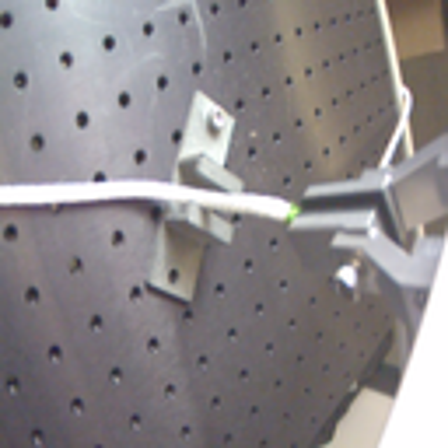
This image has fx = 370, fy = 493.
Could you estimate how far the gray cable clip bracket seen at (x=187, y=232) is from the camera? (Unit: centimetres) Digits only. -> 20.1
